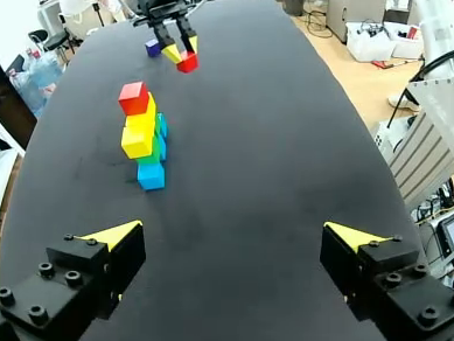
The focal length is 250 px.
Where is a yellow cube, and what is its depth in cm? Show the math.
Location: (135, 141)
Edge pixels: (137, 127), (137, 158)
Apparent span = 158 - 127 = 31 px
True span ≈ 3.8 cm
Distance = focal length * true span / apparent span = 250 * 3.8 / 31 = 30.6 cm
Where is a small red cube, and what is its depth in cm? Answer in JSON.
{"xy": [188, 63], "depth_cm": 44.3}
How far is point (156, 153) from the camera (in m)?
0.33
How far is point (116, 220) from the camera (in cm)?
30.9
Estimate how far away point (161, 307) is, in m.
0.23
